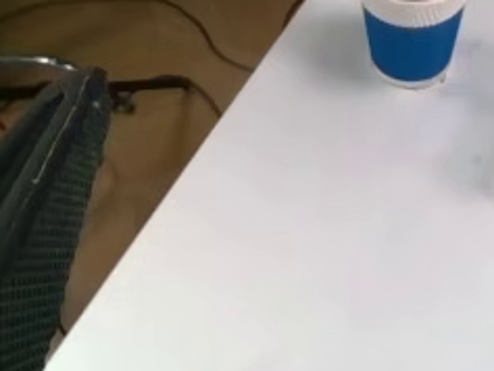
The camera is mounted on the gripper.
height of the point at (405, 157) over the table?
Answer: 0.0 centimeters.
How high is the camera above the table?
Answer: 38.0 centimeters.
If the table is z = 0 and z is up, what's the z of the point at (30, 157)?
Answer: 30.8 centimeters.
